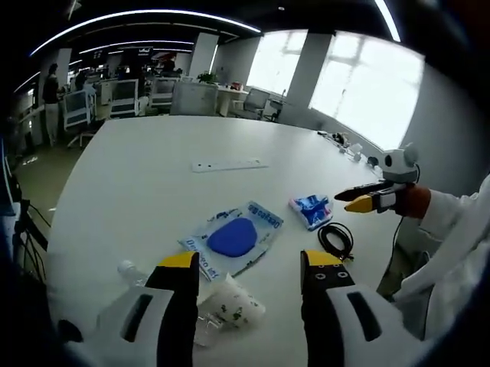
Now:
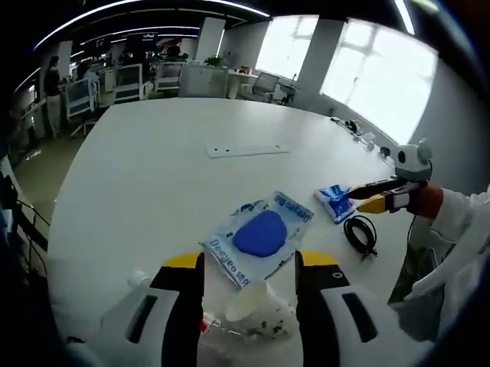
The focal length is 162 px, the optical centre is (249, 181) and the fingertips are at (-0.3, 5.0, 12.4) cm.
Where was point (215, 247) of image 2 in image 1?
[191, 245]
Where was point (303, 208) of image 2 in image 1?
[274, 215]
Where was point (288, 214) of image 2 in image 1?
[260, 221]
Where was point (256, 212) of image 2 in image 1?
[229, 219]
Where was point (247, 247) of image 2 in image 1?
[219, 248]
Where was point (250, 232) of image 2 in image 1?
[223, 236]
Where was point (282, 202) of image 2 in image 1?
[255, 211]
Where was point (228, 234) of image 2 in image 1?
[203, 236]
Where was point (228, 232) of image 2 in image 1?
[203, 234]
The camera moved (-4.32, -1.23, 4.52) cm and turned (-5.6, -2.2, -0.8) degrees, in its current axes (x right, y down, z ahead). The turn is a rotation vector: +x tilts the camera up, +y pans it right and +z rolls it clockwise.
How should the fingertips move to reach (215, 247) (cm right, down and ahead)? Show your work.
In image 1: (191, 245)
Lens distortion: too large to triangulate
Depth ~ 22.3 cm
Right of the camera ~ -5.1 cm
Down from the camera ~ 9.7 cm
Offset = (right, down, depth) - fingertips = (-5.1, 9.7, 22.3) - (-0.3, 5.0, 12.4) = (-4.8, 4.7, 9.9) cm
Would the fingertips close on that exact spot? no
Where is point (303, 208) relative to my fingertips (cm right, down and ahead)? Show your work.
In image 1: (274, 215)
Lens distortion: too large to triangulate
Depth ~ 32.3 cm
Right of the camera ~ 11.2 cm
Down from the camera ~ 5.5 cm
Offset = (right, down, depth) - fingertips = (11.2, 5.5, 32.3) - (-0.3, 5.0, 12.4) = (11.5, 0.5, 19.9) cm
Would the fingertips close on that exact spot? no
